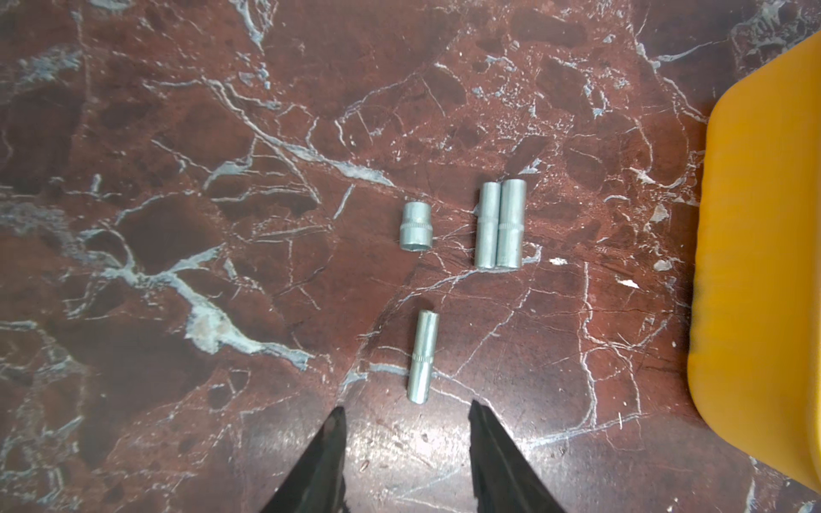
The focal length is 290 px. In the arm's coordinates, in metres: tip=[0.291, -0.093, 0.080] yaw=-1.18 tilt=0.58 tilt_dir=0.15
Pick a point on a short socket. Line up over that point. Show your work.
Short socket: pixel (415, 226)
Where the gripper would land: (390, 363)
Error right in the image: about 0.011 m
Error up in the image: about 0.070 m
Image right, in the arm's axes = (cos(yaw), sin(yaw)) = (cos(-1.18), sin(-1.18)) = (0.381, -0.925)
Image up, in the arm's axes = (-sin(yaw), cos(yaw)) = (0.925, 0.381)
Move = error right * image right + error up * image up = 0.011 * (0.381, -0.925) + 0.070 * (0.925, 0.381) = (0.069, 0.016) m
Goal = tip + move = (0.291, -0.093) + (0.069, 0.016) = (0.360, -0.077) m
Distance to move = sqrt(0.069^2 + 0.016^2) = 0.071 m
Lined up already (within 0.02 m)? 0.071 >= 0.02, so no
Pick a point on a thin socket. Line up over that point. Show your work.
Thin socket: pixel (421, 358)
Where the gripper would land: (390, 363)
Error right in the image: about 0.016 m
Error up in the image: about 0.004 m
Image right, in the arm's axes = (cos(yaw), sin(yaw)) = (cos(-1.18), sin(-1.18)) = (0.381, -0.925)
Image up, in the arm's axes = (-sin(yaw), cos(yaw)) = (0.925, 0.381)
Move = error right * image right + error up * image up = 0.016 * (0.381, -0.925) + 0.004 * (0.925, 0.381) = (0.010, -0.013) m
Goal = tip + move = (0.291, -0.093) + (0.010, -0.013) = (0.301, -0.106) m
Distance to move = sqrt(0.010^2 + (-0.013)^2) = 0.016 m
Lined up already (within 0.02 m)? 0.016 < 0.02, so yes
